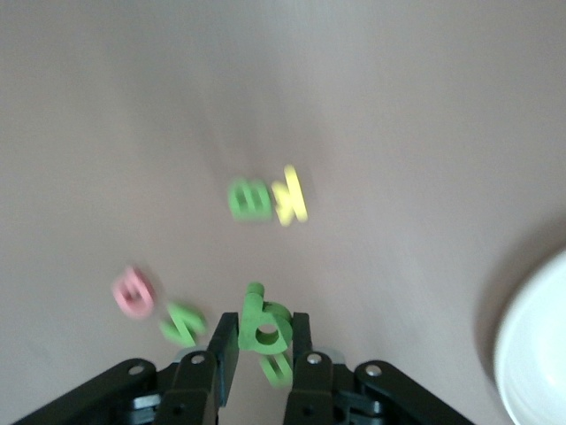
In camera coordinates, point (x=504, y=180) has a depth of 24 cm.
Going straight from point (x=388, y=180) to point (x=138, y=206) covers 20 cm.
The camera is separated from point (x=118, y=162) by 27 cm.
